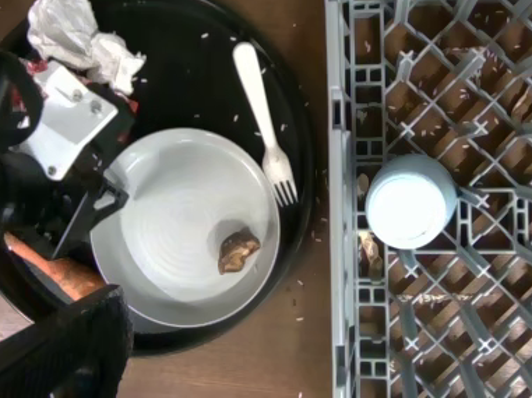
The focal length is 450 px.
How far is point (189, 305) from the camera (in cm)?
43.9
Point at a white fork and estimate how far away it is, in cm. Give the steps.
Position in the image: (277, 166)
Edge pixels: (239, 45), (288, 205)
Apparent span = √((288 - 239)² + (205 - 45)²) = 167 px
Real span ≈ 16.0 cm
Distance = focal length · real span / apparent span = 450 · 16.0 / 167 = 43.1 cm
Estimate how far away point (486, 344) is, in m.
0.326
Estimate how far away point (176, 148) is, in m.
0.444
